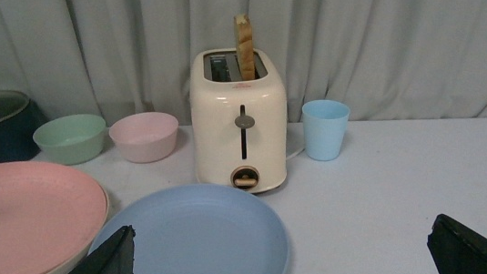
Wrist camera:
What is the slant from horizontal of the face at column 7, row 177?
43 deg

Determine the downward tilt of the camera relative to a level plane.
30 deg

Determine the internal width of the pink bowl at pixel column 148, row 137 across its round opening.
10.7cm

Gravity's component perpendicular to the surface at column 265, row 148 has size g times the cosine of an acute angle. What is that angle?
88 deg

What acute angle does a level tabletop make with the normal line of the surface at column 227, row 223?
87 deg

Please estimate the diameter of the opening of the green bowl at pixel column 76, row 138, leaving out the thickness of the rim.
10.5cm

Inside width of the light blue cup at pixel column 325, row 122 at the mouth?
7.4cm

